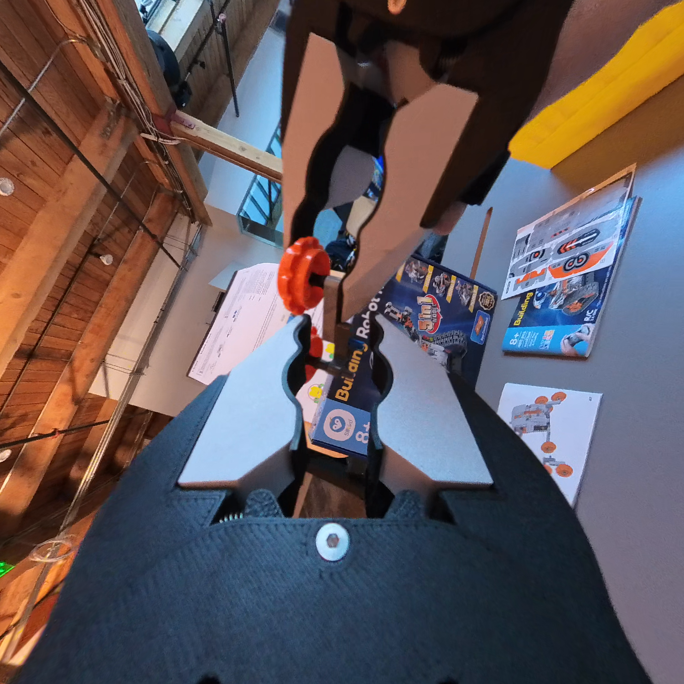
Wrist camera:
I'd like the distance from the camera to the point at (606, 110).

approximately 36 cm

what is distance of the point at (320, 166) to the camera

approximately 13 cm

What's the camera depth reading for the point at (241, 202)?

approximately 424 cm

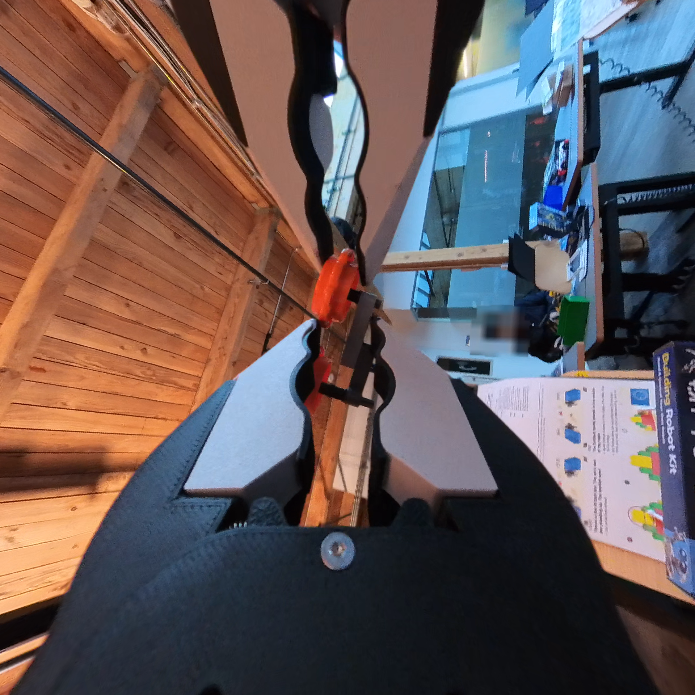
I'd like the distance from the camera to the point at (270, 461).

approximately 7 cm

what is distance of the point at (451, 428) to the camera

approximately 8 cm

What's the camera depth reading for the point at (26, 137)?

approximately 156 cm

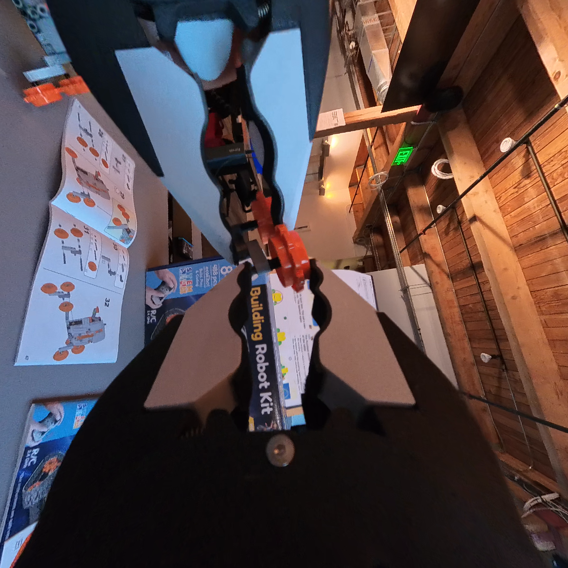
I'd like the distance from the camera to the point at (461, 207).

approximately 346 cm

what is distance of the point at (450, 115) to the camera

approximately 317 cm

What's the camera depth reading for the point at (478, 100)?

approximately 290 cm

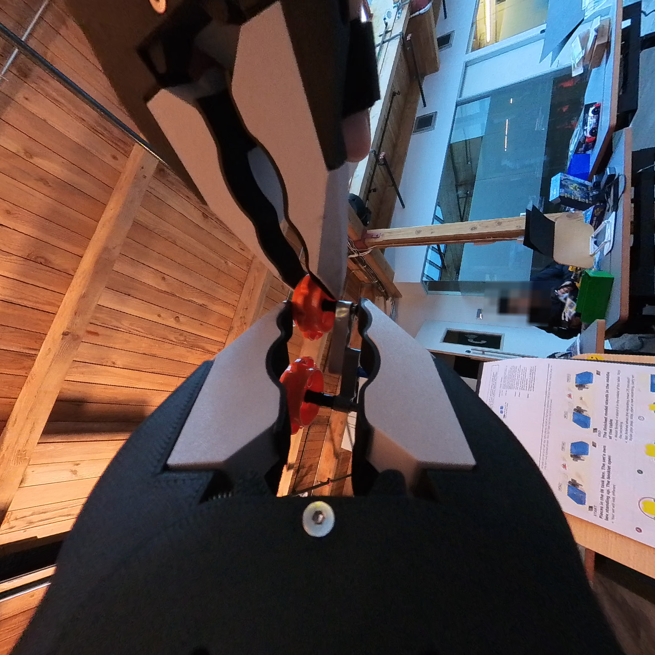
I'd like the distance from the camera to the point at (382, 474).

approximately 6 cm

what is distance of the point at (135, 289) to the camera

approximately 204 cm

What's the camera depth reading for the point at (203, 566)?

approximately 4 cm

